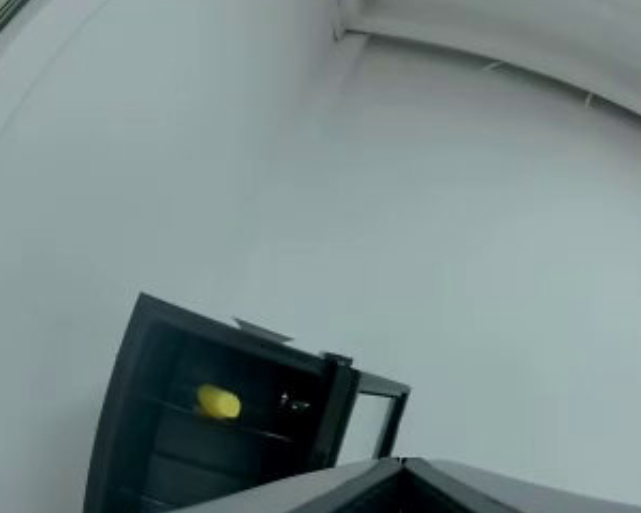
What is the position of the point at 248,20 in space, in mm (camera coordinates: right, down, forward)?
(-290, -850, 1073)

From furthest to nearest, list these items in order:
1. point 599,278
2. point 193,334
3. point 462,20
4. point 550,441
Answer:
point 462,20 → point 599,278 → point 550,441 → point 193,334

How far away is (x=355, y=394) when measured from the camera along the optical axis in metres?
0.515

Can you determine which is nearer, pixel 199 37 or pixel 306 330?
pixel 199 37

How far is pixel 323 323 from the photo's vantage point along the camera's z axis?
123.9 centimetres

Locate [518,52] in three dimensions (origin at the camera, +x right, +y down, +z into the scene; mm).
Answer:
(956, -1107, 1346)

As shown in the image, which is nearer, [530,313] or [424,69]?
[530,313]

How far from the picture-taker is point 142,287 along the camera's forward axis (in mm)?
991

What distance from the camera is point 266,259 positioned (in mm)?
1370

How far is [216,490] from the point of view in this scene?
0.727m

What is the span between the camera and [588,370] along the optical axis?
3.132 feet

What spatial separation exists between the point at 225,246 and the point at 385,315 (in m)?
0.716

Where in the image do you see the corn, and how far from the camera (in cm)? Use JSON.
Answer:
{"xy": [219, 402], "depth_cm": 56.3}

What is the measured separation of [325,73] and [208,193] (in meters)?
0.962

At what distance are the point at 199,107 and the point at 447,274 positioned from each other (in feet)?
3.509

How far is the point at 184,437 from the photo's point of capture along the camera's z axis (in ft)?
2.464

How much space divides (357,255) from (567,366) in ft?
3.210

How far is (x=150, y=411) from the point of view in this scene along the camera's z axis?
0.633 metres
